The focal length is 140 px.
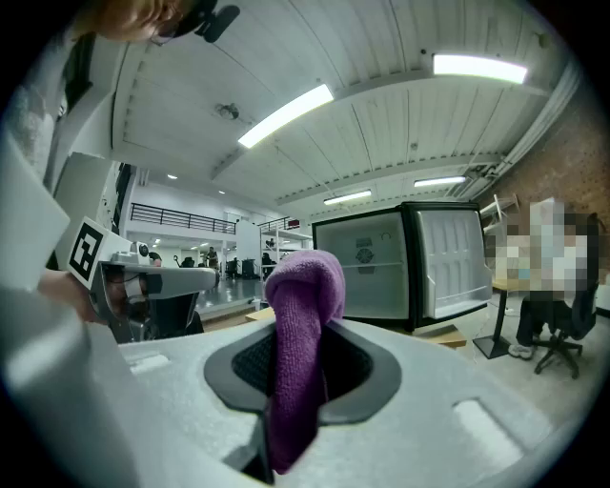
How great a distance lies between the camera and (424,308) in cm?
38.8

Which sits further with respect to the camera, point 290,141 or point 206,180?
point 206,180

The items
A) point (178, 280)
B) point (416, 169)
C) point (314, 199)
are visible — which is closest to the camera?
point (178, 280)

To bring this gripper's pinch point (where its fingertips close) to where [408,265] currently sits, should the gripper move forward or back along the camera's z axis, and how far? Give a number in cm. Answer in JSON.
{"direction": "forward", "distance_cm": 34.6}

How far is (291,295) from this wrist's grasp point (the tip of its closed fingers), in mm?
37

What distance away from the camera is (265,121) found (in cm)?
118.9

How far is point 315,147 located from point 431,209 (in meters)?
2.17

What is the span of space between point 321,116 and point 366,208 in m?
3.44

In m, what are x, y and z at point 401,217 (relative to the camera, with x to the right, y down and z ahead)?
(0.356, -0.103, 0.485)

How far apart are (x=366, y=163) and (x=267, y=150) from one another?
1821 millimetres

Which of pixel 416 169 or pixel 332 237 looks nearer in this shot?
pixel 332 237

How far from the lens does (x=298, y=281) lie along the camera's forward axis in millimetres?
83

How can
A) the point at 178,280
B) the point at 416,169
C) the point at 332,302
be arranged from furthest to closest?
1. the point at 416,169
2. the point at 178,280
3. the point at 332,302

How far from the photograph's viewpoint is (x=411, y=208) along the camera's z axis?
432mm

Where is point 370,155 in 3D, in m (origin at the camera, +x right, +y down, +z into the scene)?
(1.123, -1.591, 2.223)

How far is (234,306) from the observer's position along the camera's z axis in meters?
2.81

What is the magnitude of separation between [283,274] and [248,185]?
3441 millimetres

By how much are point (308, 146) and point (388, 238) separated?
2.05 metres

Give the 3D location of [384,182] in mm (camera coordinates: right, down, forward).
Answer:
(1806, -1461, 2994)

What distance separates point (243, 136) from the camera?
1345 mm

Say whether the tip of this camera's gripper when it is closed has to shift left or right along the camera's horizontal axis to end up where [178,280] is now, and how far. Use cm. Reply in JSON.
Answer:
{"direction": "left", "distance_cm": 12.3}

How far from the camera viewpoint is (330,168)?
2.62 metres

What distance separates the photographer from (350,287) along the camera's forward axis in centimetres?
76.2

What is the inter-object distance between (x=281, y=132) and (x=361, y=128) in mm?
1125

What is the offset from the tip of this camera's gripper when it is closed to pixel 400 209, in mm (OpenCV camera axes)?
(354, -186, 368)

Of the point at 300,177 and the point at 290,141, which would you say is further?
the point at 300,177

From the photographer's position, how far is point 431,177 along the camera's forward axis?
2.50m
